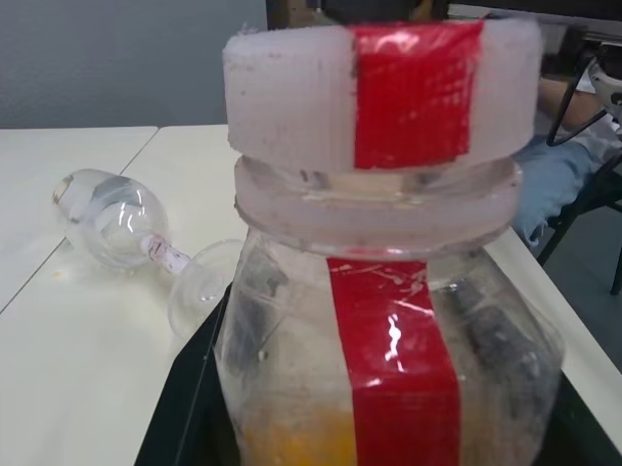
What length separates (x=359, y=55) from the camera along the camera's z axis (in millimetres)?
57

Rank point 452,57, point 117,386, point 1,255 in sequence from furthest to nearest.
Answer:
point 1,255 → point 117,386 → point 452,57

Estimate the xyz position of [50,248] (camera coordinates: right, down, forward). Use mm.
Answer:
(-230, 14, 354)

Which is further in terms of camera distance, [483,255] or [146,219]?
[146,219]

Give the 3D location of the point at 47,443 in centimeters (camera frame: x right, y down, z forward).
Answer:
(-13.9, 11.1, 21.0)

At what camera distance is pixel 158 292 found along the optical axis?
11.83 inches

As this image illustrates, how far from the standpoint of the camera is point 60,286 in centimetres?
31.0

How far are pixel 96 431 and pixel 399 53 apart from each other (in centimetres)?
24.2

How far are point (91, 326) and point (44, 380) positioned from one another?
0.044 metres

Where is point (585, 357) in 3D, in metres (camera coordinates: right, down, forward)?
(0.175, 0.079, 0.253)

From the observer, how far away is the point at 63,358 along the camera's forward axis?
255 millimetres

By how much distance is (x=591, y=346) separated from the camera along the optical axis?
0.260 metres

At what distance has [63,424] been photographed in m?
0.218

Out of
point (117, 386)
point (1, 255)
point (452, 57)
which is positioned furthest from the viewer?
point (1, 255)

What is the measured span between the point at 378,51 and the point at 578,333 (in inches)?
11.36

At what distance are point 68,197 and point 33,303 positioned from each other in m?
0.082

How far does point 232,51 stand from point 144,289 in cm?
27.4

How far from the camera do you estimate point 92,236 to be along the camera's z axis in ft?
0.957

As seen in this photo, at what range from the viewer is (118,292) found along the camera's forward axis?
0.302 meters

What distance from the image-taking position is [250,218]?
6.8 centimetres

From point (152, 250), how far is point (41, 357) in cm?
9.6

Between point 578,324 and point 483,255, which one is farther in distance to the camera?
point 578,324
